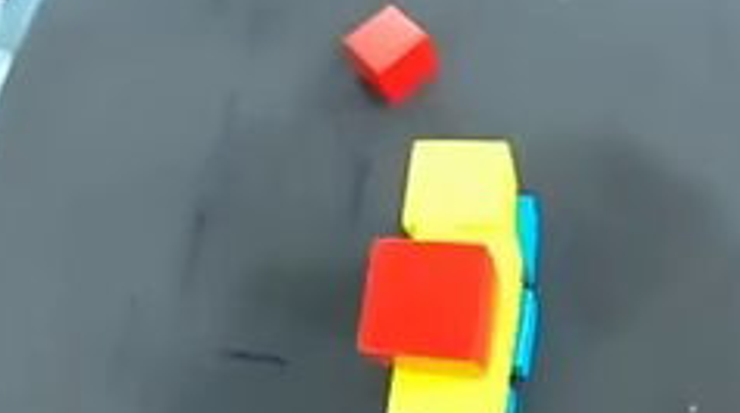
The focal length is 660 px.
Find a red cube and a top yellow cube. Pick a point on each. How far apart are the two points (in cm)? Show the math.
Red cube: pixel (390, 48), depth ≈ 29.3 cm
Top yellow cube: pixel (458, 175), depth ≈ 20.1 cm
Offset in the image plane ≈ 8.3 cm
Depth offset = 29.3 - 20.1 = 9.2 cm
Total distance = √(offset in the image plane² + depth offset²) = √(8.3² + 9.2²) = 12.4 cm
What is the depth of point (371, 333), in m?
0.163
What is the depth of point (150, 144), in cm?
34.7
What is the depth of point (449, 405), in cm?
18.4
